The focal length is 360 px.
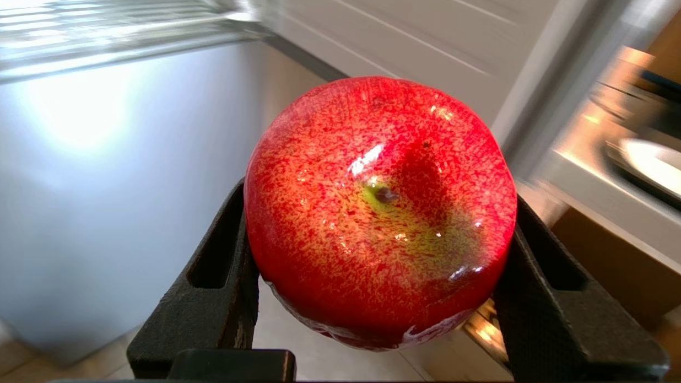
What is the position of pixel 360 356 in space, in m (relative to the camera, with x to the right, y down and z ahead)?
(0.060, 0.489, 1.045)

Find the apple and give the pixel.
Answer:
[380,214]

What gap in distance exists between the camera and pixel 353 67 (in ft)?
1.69

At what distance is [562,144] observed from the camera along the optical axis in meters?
0.39

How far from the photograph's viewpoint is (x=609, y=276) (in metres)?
0.98

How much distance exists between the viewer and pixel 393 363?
3.448 feet

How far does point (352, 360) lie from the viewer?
1.04 metres

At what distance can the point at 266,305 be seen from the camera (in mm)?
1112

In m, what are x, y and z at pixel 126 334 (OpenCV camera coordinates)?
(-0.591, 0.396, 0.971)

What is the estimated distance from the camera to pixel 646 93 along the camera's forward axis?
564 mm

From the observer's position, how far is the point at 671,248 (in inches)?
15.10
